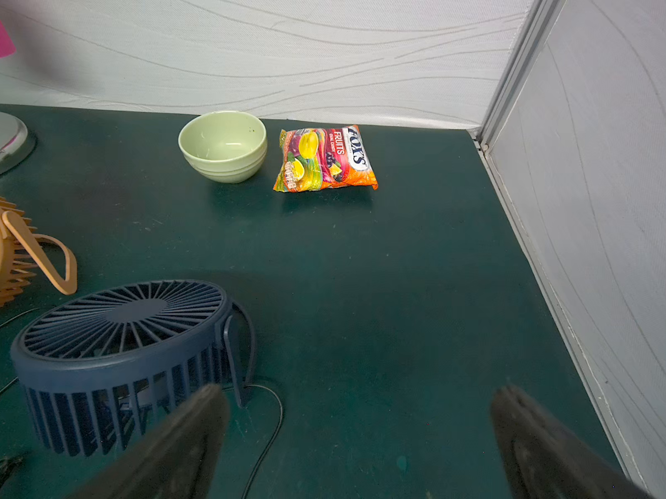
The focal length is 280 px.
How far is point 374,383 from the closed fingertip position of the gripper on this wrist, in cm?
22.1

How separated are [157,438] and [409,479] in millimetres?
265

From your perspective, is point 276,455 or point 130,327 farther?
point 276,455

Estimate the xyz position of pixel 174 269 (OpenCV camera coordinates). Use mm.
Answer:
(-197, 23, 366)

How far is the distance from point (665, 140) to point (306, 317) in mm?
427

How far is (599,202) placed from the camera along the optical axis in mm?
343

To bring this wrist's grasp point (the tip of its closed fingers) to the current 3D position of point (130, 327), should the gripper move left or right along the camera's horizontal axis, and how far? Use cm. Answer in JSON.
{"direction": "left", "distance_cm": 15.6}

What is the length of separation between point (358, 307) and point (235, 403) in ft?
0.523

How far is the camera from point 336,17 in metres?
0.450

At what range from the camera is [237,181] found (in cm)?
43.3

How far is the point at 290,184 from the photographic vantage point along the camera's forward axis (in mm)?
420

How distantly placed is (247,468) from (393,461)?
132 millimetres

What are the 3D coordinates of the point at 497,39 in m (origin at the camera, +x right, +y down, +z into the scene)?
(0.289, -0.345, 0.467)

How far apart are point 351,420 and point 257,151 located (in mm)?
338

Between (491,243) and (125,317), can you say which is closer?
(125,317)

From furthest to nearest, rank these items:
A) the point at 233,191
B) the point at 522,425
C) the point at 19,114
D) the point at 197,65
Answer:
1. the point at 19,114
2. the point at 197,65
3. the point at 233,191
4. the point at 522,425

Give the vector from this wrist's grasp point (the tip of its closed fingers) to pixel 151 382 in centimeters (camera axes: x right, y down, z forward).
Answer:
(-13.1, 3.3, 10.1)

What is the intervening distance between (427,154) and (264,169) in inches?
11.84

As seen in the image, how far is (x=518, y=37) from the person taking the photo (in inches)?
18.32

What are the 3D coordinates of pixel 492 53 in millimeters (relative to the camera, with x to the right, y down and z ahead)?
(290, -331, 483)

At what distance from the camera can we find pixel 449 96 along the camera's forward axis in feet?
1.767

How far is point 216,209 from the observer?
1.392 ft

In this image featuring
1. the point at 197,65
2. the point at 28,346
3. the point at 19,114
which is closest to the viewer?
the point at 28,346

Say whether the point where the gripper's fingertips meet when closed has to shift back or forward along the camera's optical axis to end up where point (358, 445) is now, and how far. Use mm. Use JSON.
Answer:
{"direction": "forward", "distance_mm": 172}

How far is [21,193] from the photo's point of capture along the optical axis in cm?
43.1

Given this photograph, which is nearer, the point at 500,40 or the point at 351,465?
the point at 351,465

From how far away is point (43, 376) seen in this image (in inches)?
6.88
